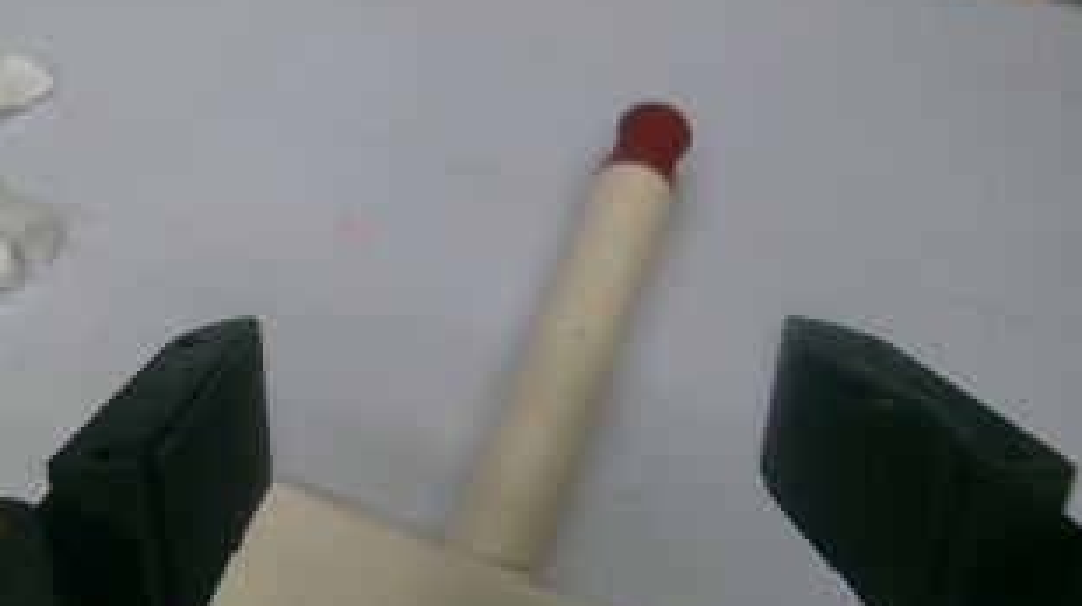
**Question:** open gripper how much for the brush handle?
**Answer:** About 2.2 centimeters across.

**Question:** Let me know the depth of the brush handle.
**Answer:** Roughly 19.6 centimeters.

